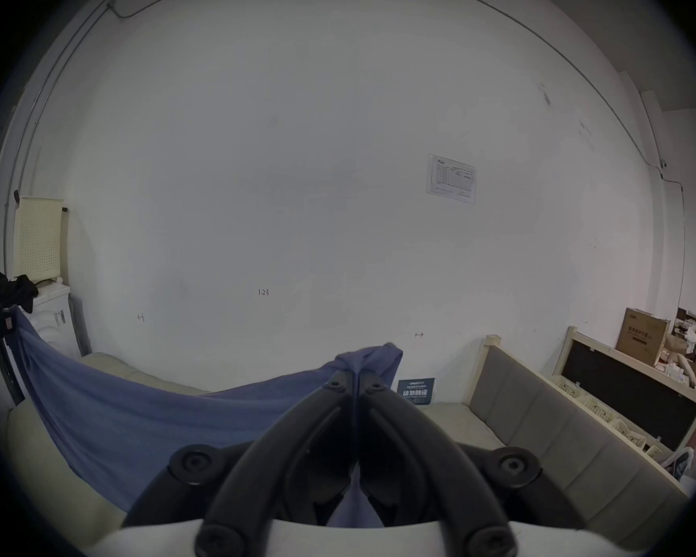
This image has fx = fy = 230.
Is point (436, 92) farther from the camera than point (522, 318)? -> No
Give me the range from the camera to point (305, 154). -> About 71.5 cm.
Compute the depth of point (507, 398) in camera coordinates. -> Roughly 61.9 cm from the viewpoint.
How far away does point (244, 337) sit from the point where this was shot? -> 79.6 cm or so.
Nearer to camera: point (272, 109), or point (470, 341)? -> Should be point (272, 109).
